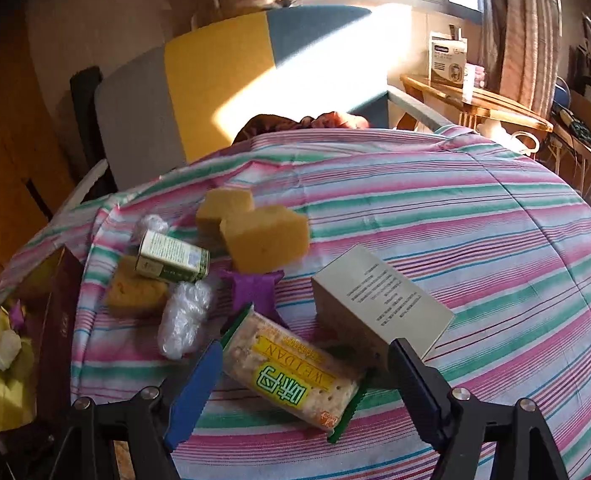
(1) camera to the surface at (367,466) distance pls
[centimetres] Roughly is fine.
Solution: 12 centimetres
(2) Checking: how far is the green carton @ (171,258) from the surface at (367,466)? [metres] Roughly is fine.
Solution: 0.23 metres
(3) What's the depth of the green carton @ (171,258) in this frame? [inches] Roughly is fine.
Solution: 9 inches
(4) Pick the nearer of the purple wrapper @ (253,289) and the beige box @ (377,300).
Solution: The beige box
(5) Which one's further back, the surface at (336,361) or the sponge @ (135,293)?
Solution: The sponge @ (135,293)
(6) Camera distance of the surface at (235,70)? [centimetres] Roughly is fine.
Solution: 72 centimetres
